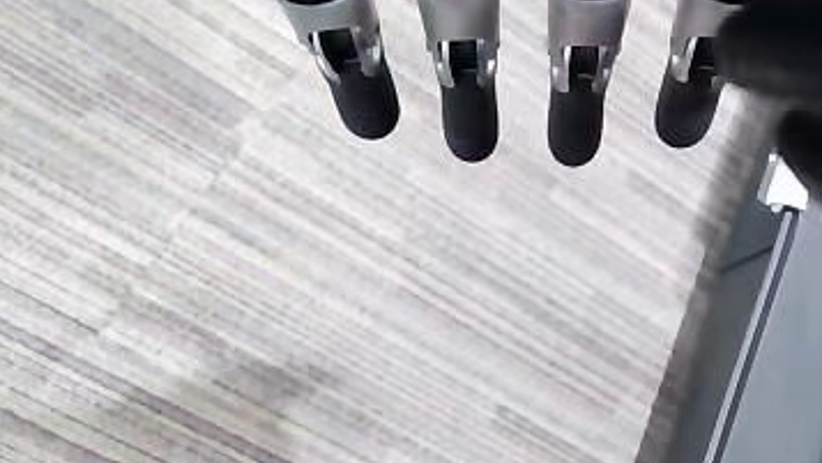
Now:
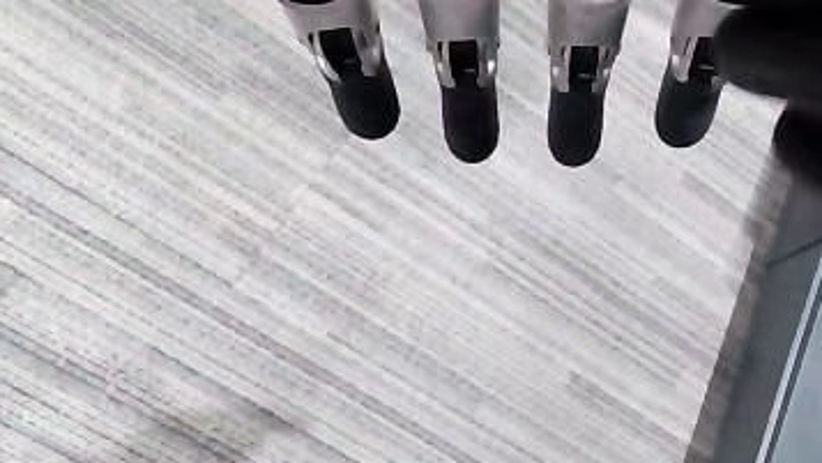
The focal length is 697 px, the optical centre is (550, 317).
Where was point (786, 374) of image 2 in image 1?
[724, 412]
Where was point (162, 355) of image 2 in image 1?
[15, 419]
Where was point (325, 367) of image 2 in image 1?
[209, 419]
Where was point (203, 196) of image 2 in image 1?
[63, 231]
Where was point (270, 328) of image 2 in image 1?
[144, 378]
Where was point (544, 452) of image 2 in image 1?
out of view
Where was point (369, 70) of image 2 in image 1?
on the gripper
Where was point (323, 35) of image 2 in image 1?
on the gripper
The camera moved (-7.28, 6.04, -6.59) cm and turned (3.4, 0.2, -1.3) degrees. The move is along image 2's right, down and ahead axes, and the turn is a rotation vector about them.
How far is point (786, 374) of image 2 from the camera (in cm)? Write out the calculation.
Same point in image 1: (724, 412)
Lens distortion: small
With the camera's turn undone = (724, 412) rotated by (-3.4, -0.2, 1.3) degrees = (720, 458)
Shift in y = 458 - 374 = 84 px
Pixels from centre = 458 - 317 = 141 px
Depth = (focal length * move down - pixels from centre * move ahead) / shift = (697 * 6.04 - 141 * (-6.59)) / 84 = (4209.88 - (-929.19)) / 84 = 5139.07 / 84 = 61.2 cm
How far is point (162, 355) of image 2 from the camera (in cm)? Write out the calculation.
Same point in image 1: (15, 419)
Lens distortion: small
With the camera's turn undone = (15, 419) rotated by (-3.4, -0.2, 1.3) degrees = (3, 450)
Shift in x = 3 - 162 = -159 px
Pixels from centre = 3 - 550 = -547 px
Depth = (focal length * move right - pixels from centre * move ahead) / shift = (697 * (-7.28) - (-547) * (-6.59)) / (-159) = (-5074.16 - 3604.73) / (-159) = -8678.89 / (-159) = 54.6 cm
